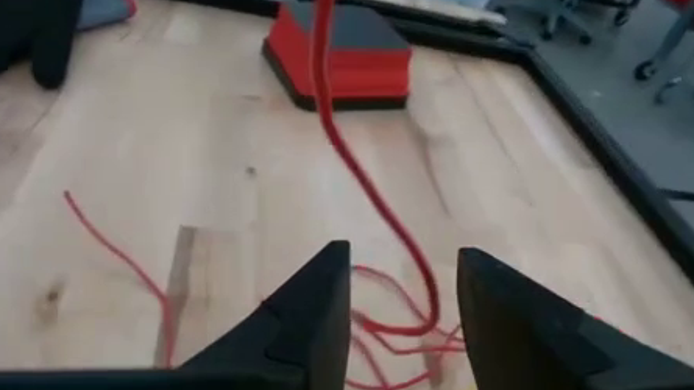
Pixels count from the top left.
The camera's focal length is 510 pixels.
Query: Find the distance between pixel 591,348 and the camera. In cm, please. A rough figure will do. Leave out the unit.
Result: 6
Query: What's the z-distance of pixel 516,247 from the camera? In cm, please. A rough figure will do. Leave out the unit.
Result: 35
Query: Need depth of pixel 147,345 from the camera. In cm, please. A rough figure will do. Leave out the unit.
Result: 23
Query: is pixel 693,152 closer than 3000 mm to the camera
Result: Yes.
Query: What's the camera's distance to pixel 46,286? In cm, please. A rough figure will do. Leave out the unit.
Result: 24
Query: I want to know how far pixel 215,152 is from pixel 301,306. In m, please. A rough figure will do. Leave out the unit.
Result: 0.29
